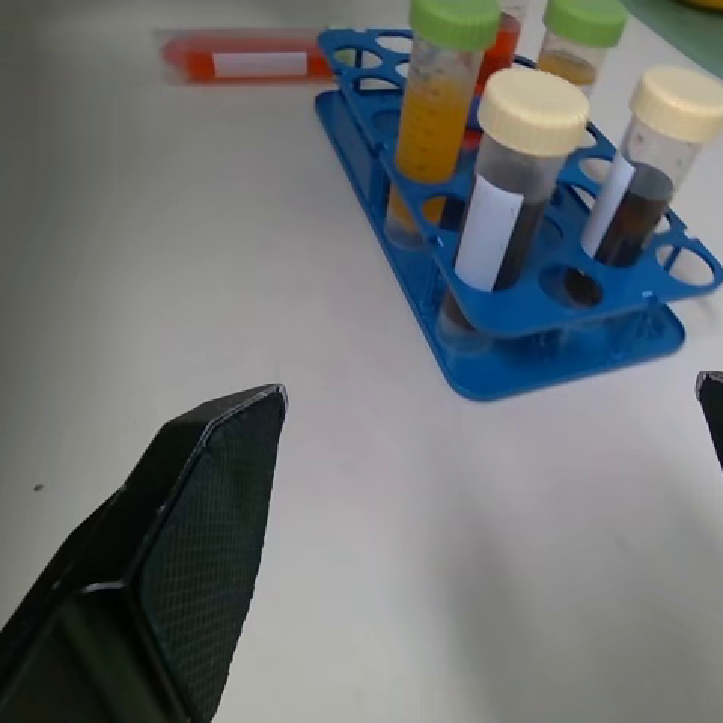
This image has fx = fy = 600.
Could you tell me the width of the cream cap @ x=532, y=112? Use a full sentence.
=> The cream cap @ x=532, y=112 is roughly 3.3 centimetres across.
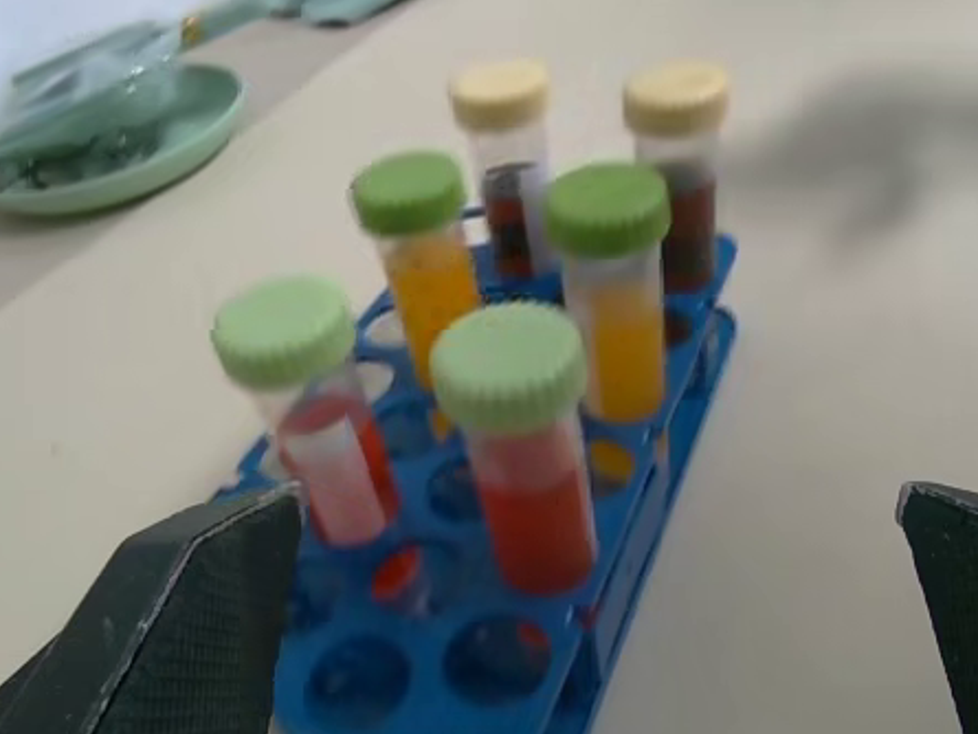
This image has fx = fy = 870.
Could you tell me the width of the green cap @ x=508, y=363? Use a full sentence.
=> The green cap @ x=508, y=363 is roughly 3.3 centimetres across.
